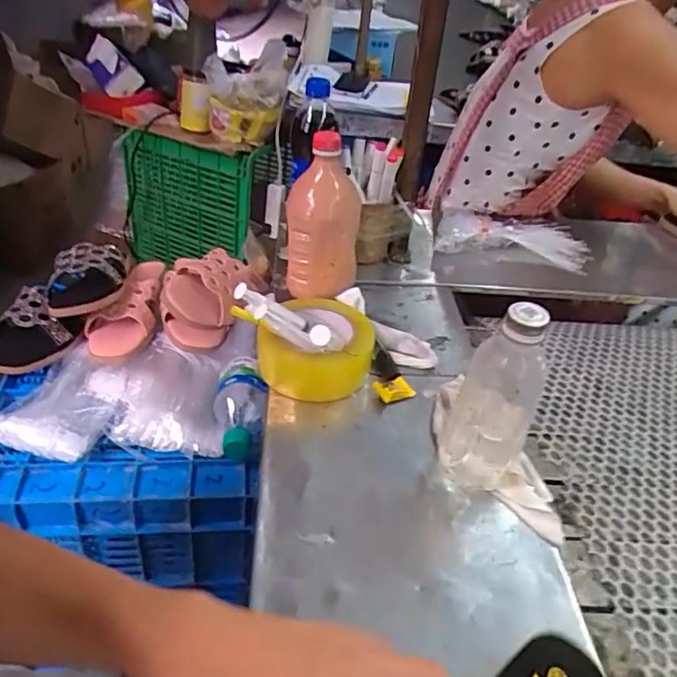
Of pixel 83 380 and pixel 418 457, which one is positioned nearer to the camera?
pixel 418 457

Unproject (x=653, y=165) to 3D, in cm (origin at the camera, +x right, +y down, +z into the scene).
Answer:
(76.2, -42.1, 140.8)

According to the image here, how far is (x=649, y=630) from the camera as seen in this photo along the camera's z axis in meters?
0.445

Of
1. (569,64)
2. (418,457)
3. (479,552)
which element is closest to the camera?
(479,552)

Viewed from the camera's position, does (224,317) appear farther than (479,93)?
No

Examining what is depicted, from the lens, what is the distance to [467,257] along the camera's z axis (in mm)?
861

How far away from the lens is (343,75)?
1589 mm

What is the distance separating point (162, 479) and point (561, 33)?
30.12 inches

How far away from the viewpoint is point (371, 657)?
297 millimetres

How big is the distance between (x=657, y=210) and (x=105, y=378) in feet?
3.243

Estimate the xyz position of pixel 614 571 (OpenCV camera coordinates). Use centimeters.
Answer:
(23.2, 19.7, 48.3)

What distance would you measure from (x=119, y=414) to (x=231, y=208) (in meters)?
0.915

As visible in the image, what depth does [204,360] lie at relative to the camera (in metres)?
0.729

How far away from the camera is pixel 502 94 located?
0.842m

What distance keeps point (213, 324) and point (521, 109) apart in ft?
1.814

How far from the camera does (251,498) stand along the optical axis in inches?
23.80

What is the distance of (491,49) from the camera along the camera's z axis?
5.618ft

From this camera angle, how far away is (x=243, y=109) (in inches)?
51.68

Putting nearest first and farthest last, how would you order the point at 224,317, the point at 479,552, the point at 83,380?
the point at 479,552 < the point at 83,380 < the point at 224,317

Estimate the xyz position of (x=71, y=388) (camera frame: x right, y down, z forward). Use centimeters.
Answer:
(-31.9, 6.0, 66.1)

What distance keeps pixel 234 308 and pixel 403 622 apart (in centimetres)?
31.2

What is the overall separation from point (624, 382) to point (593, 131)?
399 mm

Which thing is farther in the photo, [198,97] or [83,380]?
[198,97]
